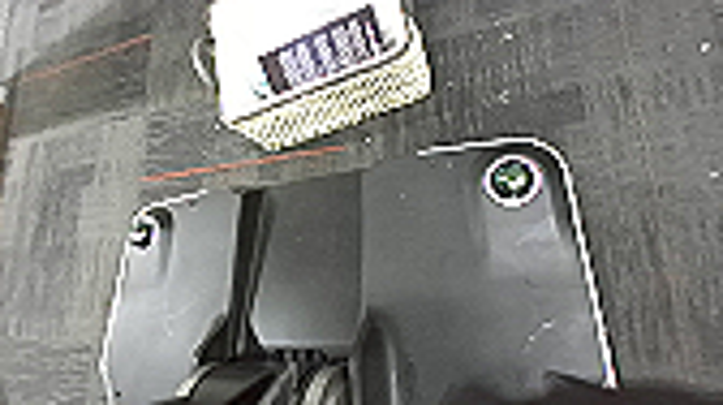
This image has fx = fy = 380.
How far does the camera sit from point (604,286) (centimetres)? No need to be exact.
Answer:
59 cm
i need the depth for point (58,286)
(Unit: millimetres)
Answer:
1074 mm
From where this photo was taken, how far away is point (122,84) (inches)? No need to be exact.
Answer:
44 in
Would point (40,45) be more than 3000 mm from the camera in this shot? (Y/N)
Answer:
N
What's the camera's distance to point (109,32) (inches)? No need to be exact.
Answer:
47 in
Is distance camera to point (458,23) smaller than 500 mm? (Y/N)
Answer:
N
